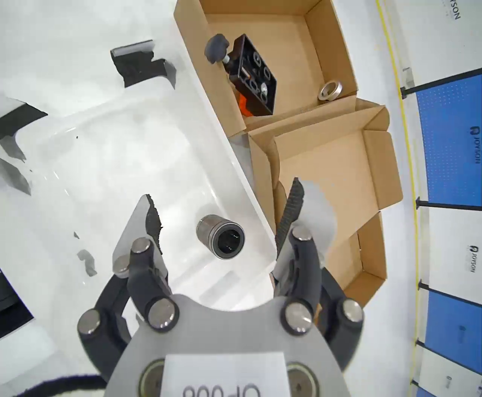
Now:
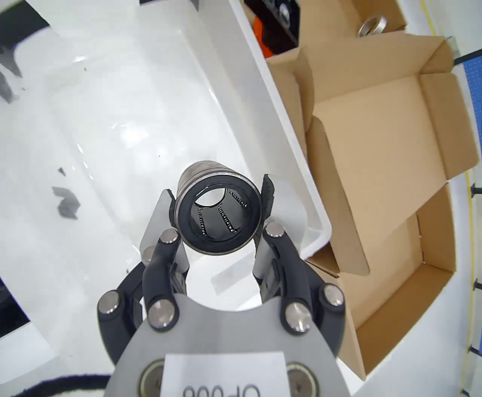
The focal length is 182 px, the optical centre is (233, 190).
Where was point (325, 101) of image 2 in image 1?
[287, 159]
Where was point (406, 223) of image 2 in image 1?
[349, 240]
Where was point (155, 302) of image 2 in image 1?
on the gripper
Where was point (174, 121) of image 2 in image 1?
[173, 167]
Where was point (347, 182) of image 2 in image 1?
hidden
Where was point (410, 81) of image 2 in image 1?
[355, 136]
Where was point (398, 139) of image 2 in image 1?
[342, 182]
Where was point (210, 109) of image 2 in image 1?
[202, 158]
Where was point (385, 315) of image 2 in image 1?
hidden
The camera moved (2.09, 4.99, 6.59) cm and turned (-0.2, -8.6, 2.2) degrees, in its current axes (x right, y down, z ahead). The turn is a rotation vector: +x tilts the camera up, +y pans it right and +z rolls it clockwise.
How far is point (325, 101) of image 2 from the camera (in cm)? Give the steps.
Match in image 1: (287, 159)
Lens distortion: small
Without the rotation = (287, 159) rotated by (0.2, 8.6, -2.2) degrees = (317, 154)
Parallax in y = 154 - 101 = 53 px
Pixels from centre = 154 - 190 = -36 px
Depth = (focal length · move down - pixels from centre · move ahead) / parallax = (182 · 4.99 - (-36) · 6.59) / 53 = (908.18 - (-237.24)) / 53 = 1145.42 / 53 = 21.6 cm
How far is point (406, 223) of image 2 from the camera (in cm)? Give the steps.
Match in image 1: (349, 240)
Lens distortion: too large to triangulate
Estimated depth ≈ 35.5 cm
